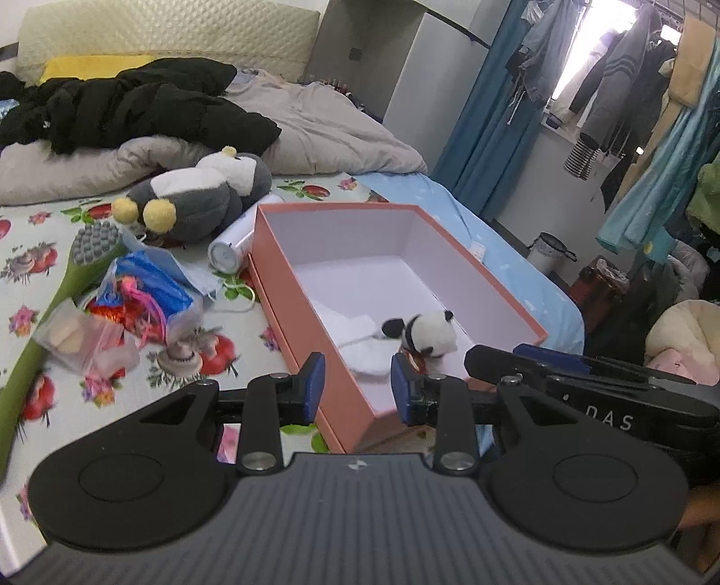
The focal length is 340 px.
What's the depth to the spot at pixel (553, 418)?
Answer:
7 cm.
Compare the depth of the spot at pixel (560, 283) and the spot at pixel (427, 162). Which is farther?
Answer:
The spot at pixel (427, 162).
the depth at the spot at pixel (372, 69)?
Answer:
194 cm.
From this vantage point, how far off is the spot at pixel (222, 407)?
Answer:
9 cm.
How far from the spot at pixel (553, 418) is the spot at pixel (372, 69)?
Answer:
238 cm.
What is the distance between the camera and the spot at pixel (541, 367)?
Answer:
15 cm.
